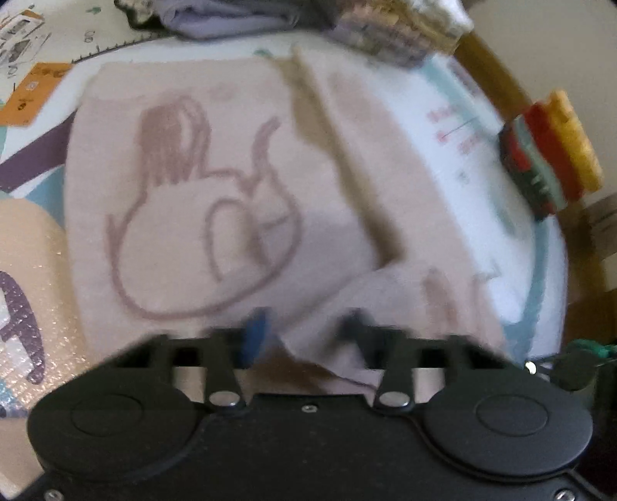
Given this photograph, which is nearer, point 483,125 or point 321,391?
point 321,391

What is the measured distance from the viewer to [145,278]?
0.491 feet

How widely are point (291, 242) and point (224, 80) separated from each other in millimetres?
160

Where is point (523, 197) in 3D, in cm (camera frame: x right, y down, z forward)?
(48.4, -11.6, 50.7)

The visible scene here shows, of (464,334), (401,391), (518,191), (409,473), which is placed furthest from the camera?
(518,191)

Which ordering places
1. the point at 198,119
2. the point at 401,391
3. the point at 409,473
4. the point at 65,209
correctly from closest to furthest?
the point at 409,473 → the point at 401,391 → the point at 65,209 → the point at 198,119

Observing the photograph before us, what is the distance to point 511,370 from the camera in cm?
6.0

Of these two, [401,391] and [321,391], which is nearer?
[401,391]

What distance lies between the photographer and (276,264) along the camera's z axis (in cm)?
18.2

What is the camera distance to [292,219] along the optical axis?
0.648ft

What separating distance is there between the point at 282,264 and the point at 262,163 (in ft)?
0.248

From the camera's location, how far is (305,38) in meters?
0.313

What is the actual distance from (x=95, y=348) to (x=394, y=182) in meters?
0.261

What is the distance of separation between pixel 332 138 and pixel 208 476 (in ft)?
0.786

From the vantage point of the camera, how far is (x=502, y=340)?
0.841 ft

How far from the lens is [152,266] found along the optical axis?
0.499 feet

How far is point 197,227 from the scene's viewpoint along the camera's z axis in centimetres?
16.6

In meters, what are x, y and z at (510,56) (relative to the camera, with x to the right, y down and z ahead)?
(0.987, -0.938, 0.897)

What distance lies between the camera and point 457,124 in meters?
0.439

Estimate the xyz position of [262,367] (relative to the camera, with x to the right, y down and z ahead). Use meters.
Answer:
(-0.028, 0.071, 0.160)

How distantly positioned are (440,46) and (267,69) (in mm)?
299

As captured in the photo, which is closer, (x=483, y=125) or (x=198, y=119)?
(x=198, y=119)

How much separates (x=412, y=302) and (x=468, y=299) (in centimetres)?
8.2
